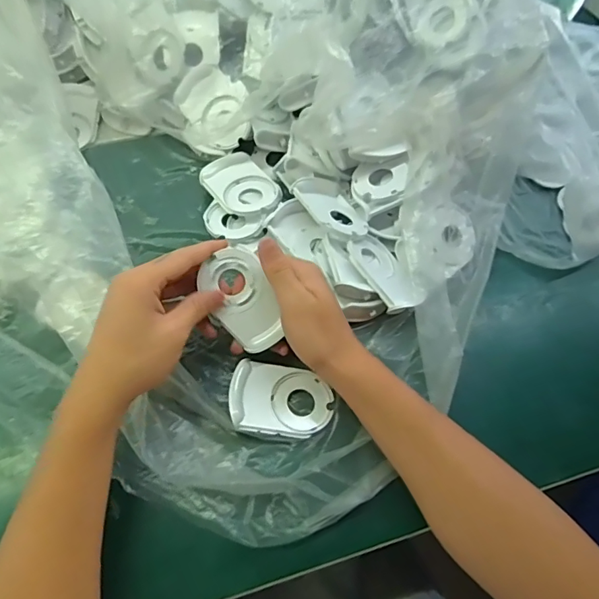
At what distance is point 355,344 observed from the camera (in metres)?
0.361

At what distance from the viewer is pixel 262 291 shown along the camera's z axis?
1.256 ft

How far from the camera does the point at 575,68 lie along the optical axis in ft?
1.734

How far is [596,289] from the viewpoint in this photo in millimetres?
476

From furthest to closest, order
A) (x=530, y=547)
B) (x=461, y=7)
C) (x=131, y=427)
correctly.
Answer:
(x=461, y=7) → (x=131, y=427) → (x=530, y=547)

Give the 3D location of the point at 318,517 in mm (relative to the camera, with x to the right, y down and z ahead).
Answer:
(14, 158, 345)

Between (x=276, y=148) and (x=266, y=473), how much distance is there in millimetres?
322

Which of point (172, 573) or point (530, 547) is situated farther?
point (172, 573)

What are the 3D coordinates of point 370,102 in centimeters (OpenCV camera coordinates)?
(7.1, -19.6, 47.3)

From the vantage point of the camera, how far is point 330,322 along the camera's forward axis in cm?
35.2

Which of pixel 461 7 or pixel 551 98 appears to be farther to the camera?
pixel 551 98

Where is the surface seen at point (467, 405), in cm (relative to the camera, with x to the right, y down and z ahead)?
(13.9, 8.8, 39.5)

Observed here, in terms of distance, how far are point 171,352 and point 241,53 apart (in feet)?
1.064

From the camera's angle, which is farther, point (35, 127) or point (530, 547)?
point (35, 127)

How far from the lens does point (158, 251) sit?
448mm

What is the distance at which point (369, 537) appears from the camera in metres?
0.354

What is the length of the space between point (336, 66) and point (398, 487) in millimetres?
339

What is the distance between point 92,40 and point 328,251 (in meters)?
0.346

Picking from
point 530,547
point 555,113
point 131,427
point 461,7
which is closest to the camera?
point 530,547

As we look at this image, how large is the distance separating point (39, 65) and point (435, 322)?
15.77 inches

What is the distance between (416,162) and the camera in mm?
444

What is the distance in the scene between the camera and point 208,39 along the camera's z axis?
491 millimetres

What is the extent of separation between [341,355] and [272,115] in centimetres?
29.1
